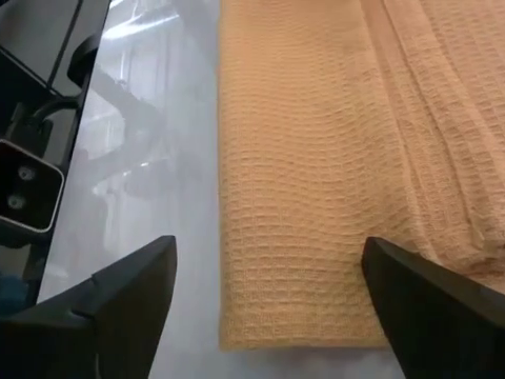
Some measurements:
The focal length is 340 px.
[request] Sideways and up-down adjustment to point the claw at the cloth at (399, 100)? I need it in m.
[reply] right 0.050, up 0.043
